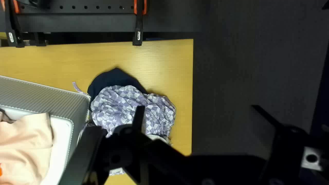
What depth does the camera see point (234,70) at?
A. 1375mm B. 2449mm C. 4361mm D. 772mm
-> A. 1375mm
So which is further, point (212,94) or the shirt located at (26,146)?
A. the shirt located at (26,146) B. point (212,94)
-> B. point (212,94)
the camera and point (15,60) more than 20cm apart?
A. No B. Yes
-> B. Yes
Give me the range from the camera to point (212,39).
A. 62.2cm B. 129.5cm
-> B. 129.5cm
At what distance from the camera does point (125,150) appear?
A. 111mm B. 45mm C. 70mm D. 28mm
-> A. 111mm
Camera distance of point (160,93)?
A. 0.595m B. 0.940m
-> A. 0.595m
